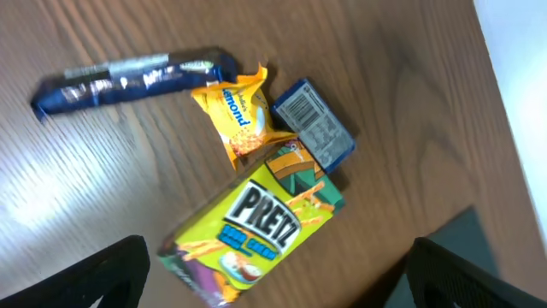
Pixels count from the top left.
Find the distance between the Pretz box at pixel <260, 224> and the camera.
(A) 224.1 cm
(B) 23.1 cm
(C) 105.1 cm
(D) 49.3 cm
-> B
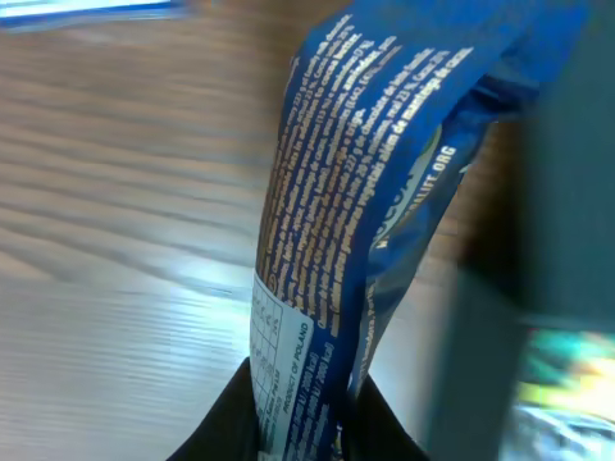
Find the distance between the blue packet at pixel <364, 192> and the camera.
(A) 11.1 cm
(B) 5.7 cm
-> B
